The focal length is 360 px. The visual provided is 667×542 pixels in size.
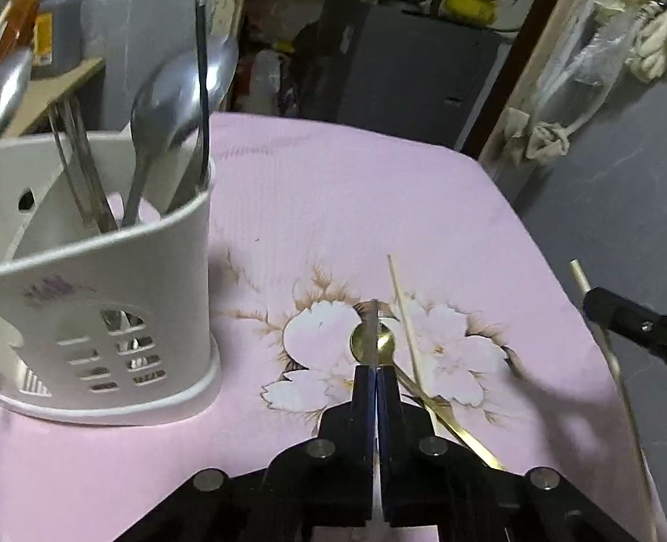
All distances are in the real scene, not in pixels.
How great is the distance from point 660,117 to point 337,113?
3.019ft

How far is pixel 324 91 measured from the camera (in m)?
1.19

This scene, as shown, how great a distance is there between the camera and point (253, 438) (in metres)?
0.17

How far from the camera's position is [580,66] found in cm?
52.1

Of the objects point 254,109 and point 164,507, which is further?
point 254,109

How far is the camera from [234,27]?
1.843 ft

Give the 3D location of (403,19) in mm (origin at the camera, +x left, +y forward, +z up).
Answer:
(-181, 852, 738)

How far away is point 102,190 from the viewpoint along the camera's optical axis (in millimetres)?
127

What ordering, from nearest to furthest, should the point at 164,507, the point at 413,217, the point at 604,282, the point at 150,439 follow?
the point at 164,507, the point at 150,439, the point at 413,217, the point at 604,282

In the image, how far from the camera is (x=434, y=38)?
914mm

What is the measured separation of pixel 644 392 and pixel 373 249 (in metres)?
0.71

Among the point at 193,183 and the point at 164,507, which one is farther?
the point at 193,183

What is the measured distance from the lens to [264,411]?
186 millimetres

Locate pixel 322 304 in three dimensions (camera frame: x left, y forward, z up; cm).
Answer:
(0.7, 23.4, -2.2)

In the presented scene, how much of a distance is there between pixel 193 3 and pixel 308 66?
0.97 metres

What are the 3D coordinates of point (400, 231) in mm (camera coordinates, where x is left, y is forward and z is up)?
(-59, 313, 35)

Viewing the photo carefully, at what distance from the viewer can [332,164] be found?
35.6 cm

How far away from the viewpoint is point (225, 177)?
0.29 m

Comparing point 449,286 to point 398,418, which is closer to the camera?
point 398,418

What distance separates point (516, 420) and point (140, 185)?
9.98 inches

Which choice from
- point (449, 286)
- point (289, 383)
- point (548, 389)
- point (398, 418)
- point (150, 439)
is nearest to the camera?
point (398, 418)

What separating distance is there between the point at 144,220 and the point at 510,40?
1.29 metres

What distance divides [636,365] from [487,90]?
1.01 metres
